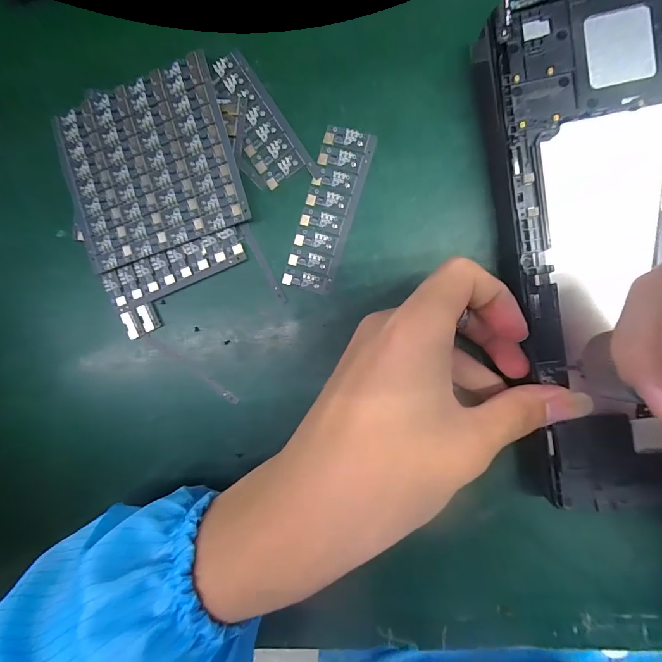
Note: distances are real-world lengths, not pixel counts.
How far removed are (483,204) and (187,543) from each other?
0.223 meters

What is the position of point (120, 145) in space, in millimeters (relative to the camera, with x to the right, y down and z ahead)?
(-132, -117, 222)

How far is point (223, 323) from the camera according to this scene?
8.84 inches

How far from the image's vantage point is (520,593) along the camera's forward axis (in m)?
0.204

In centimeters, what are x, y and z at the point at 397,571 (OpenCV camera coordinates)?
(4.1, 14.7, 21.6)

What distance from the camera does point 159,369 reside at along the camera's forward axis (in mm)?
233

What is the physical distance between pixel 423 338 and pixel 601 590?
7.38 inches

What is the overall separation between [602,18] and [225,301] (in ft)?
0.777

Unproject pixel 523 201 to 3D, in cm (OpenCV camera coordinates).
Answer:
(9.3, -6.3, 17.1)

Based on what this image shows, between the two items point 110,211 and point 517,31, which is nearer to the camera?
point 517,31

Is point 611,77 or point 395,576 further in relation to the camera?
point 395,576

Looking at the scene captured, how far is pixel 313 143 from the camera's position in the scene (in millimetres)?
210

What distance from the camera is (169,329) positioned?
231mm

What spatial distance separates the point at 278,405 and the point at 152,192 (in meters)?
0.154

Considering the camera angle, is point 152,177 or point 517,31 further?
point 152,177

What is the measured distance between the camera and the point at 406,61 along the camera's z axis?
0.209 m

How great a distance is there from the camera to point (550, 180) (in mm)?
167

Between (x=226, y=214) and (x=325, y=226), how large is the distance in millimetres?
60

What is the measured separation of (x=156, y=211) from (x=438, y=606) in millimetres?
297

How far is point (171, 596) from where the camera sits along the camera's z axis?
0.452 ft

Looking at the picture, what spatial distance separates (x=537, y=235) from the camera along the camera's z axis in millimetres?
170
